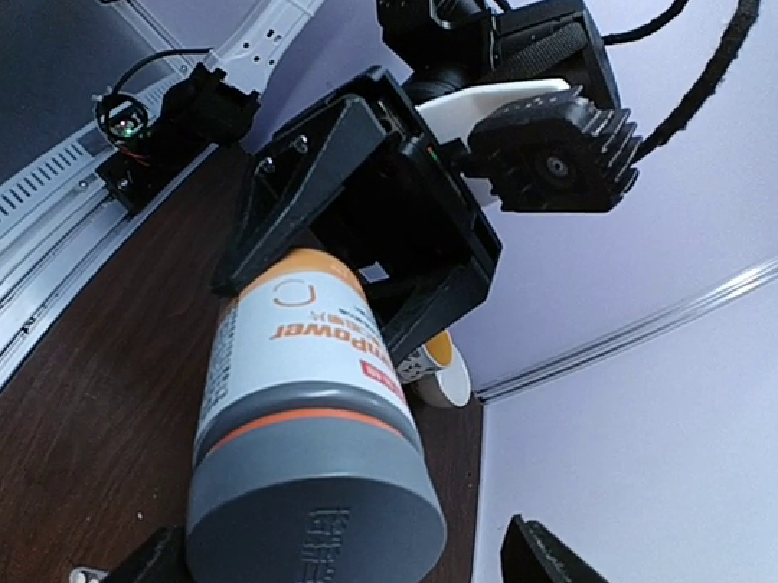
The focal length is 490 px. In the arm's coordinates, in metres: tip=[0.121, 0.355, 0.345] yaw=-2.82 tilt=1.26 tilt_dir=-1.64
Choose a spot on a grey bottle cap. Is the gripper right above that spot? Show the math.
Grey bottle cap: pixel (317, 518)
Going straight down, the gripper lands at: (350, 552)
Offset right in the picture ≈ -0.021 m
Offset up in the picture ≈ 0.003 m
Picture right, in the arm's axes = (cos(yaw), sin(yaw)) = (cos(-2.82), sin(-2.82)) = (-0.949, -0.316)
Picture up, in the arm's axes = (-sin(yaw), cos(yaw)) = (0.316, -0.949)
Move = offset right × picture right + offset up × picture up = -0.021 × (-0.949, -0.316) + 0.003 × (0.316, -0.949) = (0.021, 0.004) m
Goal = tip + move = (0.121, 0.355) + (0.021, 0.004) = (0.142, 0.359) m
Length of the move = √(0.021² + 0.004²) = 0.021 m
Lined up (within 0.02 m)? 0.021 ≥ 0.02, so no
